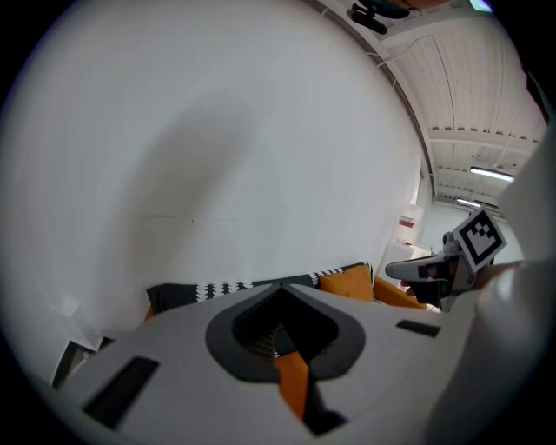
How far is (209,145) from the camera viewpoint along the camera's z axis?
1.206 ft

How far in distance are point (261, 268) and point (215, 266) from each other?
0.21 meters

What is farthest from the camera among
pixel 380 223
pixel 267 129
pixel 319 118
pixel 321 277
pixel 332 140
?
pixel 380 223

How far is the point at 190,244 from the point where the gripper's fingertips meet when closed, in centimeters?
45.7

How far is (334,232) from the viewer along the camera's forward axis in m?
0.74

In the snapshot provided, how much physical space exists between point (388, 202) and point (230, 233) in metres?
1.38

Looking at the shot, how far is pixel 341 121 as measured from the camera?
0.57m

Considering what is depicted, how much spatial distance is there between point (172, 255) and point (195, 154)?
369mm

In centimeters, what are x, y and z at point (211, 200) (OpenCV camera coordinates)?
(-23.4, -7.9, 42.2)

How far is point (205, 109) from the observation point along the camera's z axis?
31.9 centimetres

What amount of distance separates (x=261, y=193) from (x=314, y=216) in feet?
0.98

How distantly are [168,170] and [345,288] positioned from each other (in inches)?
37.28

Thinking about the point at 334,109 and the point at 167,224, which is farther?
the point at 334,109

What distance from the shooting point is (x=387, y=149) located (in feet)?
2.74

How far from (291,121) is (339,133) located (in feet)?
0.98

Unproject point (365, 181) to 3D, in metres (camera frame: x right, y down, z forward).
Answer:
(0.583, -0.283, 0.771)

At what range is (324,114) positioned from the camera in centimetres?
51.4

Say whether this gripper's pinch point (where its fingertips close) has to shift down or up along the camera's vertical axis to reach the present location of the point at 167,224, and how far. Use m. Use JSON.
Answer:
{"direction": "up", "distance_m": 0.048}

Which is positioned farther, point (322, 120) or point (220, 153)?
point (322, 120)

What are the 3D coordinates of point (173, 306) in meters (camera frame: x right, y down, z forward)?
(-0.400, 0.316, 0.365)

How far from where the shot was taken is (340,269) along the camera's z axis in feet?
2.78

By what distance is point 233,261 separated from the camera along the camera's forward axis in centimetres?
51.5

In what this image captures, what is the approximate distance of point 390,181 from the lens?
0.96 m

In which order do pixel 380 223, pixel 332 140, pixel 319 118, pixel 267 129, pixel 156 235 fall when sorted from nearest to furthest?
pixel 156 235 → pixel 267 129 → pixel 319 118 → pixel 332 140 → pixel 380 223

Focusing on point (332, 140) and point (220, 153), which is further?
point (332, 140)

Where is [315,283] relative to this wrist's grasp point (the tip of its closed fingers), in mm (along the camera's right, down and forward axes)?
(204, 298, 591)

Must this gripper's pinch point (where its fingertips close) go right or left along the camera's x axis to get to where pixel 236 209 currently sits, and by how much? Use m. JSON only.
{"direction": "left", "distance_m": 0.164}
